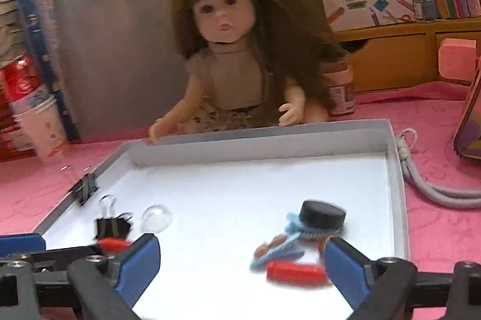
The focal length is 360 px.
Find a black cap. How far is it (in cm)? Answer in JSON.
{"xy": [321, 216], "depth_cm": 24.7}
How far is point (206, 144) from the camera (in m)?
0.39
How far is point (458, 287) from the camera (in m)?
0.07
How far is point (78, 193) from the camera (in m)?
0.34
